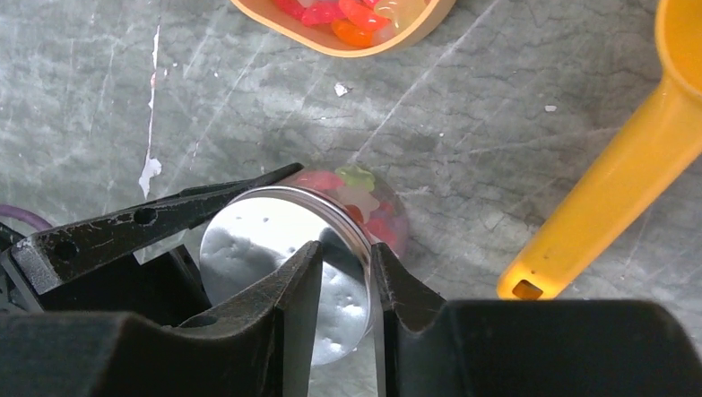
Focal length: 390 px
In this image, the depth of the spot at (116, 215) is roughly 0.168m.
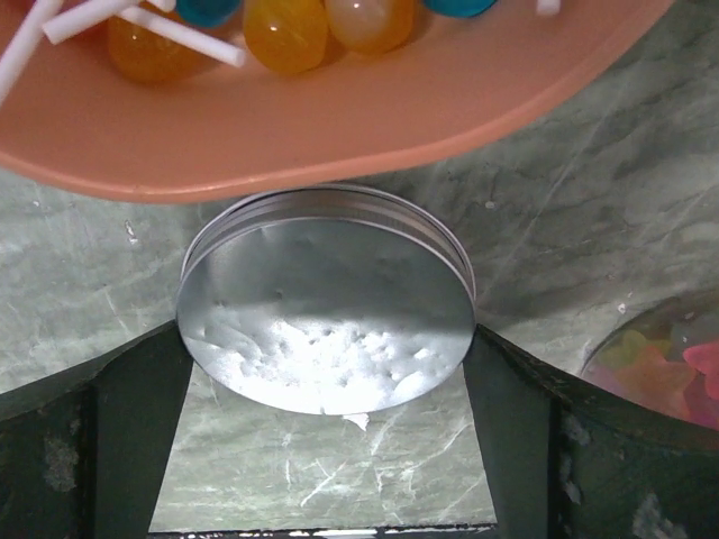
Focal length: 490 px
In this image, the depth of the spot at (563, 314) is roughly 0.147m.
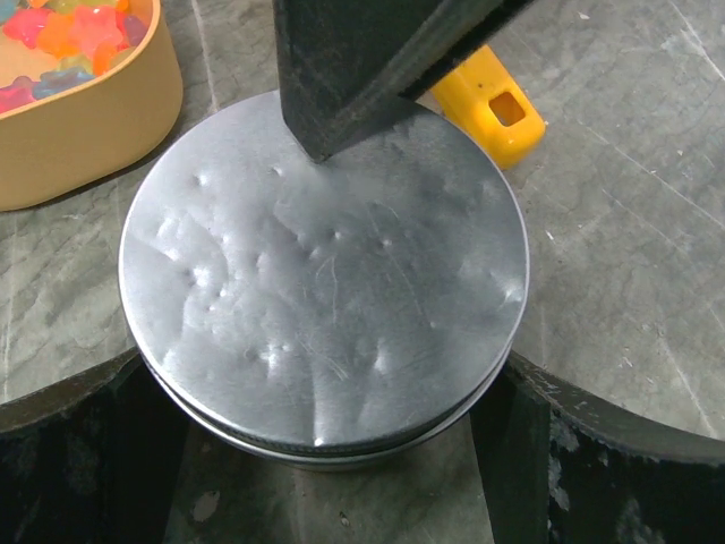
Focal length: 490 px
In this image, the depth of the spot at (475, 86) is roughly 0.175m.
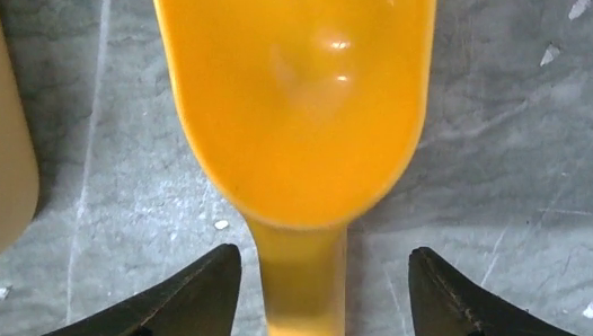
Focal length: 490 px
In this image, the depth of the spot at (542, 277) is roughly 0.161m.
